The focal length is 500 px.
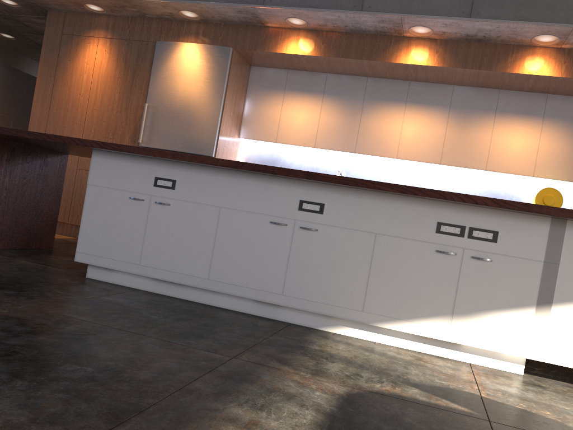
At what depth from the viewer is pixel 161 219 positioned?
3.36 metres

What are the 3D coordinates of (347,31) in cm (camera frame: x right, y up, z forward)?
(42, 205, 524)

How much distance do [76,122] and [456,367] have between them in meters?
5.29

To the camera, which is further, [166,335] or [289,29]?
[289,29]

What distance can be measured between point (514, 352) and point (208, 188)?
6.96 ft

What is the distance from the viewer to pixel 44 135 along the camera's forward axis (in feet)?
11.4

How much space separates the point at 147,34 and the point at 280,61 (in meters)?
1.61

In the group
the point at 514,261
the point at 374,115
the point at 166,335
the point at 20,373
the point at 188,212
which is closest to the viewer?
the point at 20,373

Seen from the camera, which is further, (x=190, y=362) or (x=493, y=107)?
(x=493, y=107)

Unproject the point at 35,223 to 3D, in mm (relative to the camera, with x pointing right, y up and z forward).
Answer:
(-2469, 20, 4496)

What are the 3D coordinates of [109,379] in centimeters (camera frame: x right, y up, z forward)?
(-69, -53, 172)

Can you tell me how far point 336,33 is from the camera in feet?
17.4

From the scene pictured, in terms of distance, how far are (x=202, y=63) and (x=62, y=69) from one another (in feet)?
6.21

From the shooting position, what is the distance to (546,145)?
207 inches

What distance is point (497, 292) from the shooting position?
2835 millimetres

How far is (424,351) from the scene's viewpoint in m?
2.97

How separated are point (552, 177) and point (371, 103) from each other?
6.95ft

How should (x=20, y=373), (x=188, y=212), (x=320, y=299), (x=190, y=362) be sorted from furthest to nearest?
(x=188, y=212) > (x=320, y=299) > (x=190, y=362) > (x=20, y=373)

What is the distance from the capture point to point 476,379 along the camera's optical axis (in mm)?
2567

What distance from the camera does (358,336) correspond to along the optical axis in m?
3.07

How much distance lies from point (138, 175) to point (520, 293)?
2549 millimetres

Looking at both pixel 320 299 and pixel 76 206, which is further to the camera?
pixel 76 206

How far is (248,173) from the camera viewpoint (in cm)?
322
